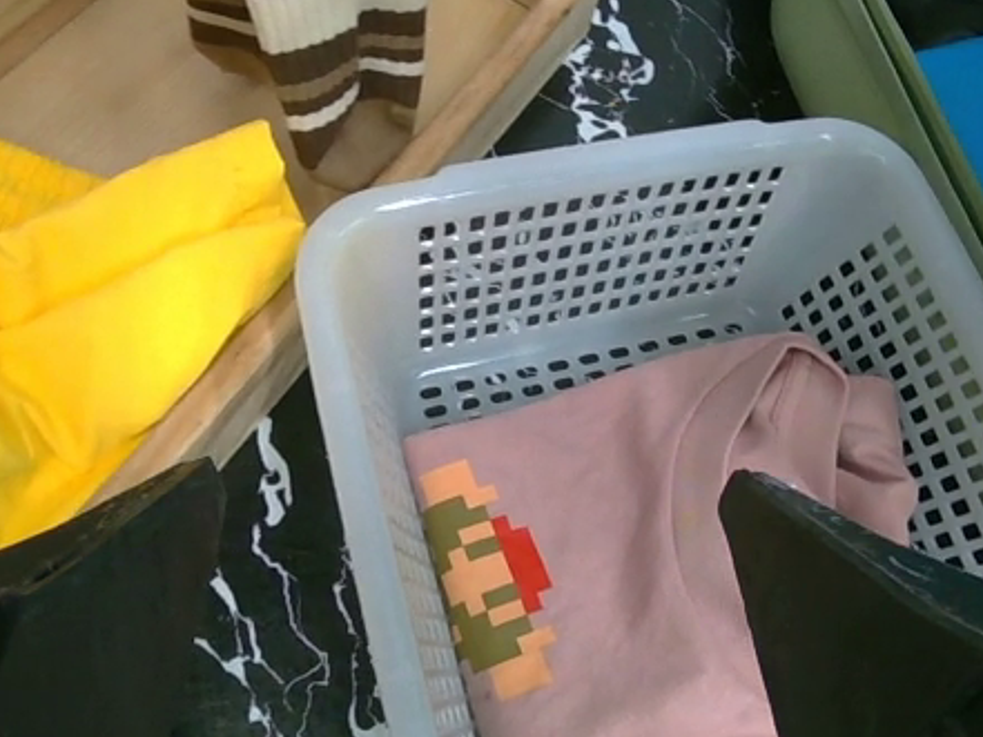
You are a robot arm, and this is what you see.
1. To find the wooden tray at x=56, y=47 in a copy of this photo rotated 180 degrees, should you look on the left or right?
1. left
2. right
2
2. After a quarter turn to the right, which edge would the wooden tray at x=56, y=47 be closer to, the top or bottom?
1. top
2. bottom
1
